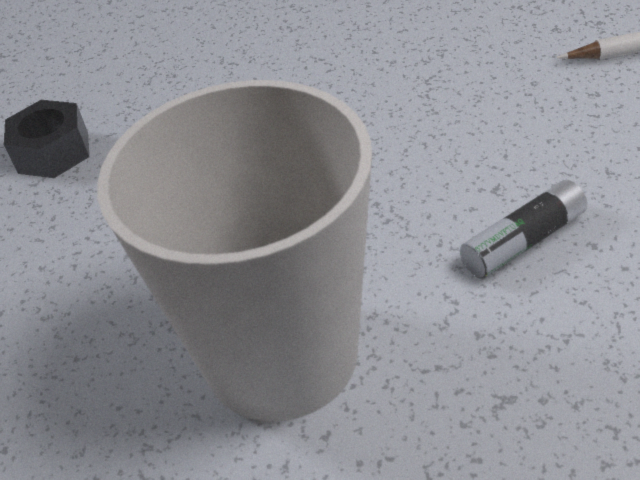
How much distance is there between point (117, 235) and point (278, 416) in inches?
3.44

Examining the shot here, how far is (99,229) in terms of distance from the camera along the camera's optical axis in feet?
1.144

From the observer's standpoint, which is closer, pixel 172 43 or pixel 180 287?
pixel 180 287

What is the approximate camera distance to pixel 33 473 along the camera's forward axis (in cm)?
27.2

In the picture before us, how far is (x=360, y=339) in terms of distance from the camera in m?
0.294

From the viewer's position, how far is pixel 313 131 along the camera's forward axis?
257 millimetres

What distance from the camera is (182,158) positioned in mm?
262

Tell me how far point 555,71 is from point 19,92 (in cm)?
25.8

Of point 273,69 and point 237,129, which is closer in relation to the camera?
point 237,129

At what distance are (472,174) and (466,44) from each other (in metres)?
0.093

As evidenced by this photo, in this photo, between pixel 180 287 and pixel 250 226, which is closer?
pixel 180 287

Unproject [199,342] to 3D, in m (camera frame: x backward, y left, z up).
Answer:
(-0.243, 0.034, -0.029)

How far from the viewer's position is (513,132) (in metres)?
0.361

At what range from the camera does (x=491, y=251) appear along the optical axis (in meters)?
0.298

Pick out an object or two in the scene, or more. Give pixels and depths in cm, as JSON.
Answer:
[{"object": "cup", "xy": [245, 198], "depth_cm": 28.0}]

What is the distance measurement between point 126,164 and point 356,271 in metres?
0.072

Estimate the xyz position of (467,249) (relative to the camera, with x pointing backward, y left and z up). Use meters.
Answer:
(-0.302, -0.052, -0.003)

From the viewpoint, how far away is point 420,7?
43.8 centimetres
